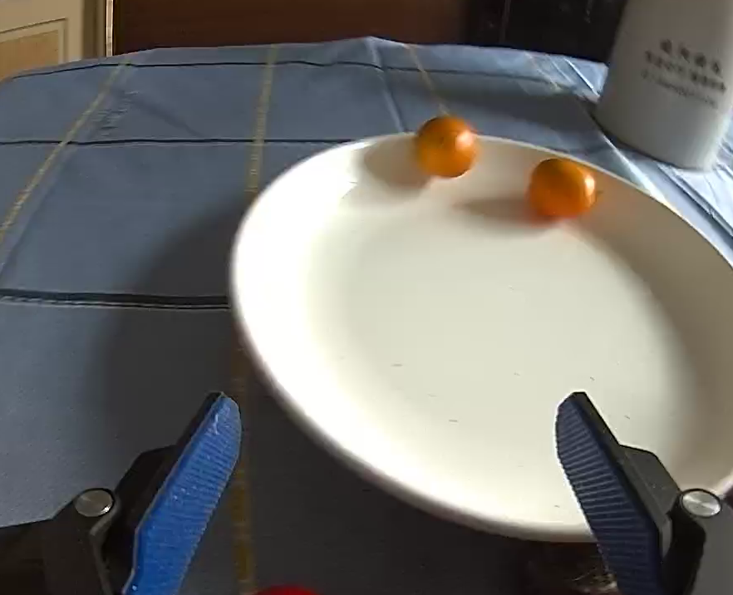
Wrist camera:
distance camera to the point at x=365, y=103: 41.6 cm
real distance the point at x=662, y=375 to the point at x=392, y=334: 12.9 cm
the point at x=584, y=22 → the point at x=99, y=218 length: 114.2 cm
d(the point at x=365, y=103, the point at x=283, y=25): 72.1 cm
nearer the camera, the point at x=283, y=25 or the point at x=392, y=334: The point at x=392, y=334
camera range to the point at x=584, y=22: 98.8 cm
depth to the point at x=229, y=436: 11.1 cm
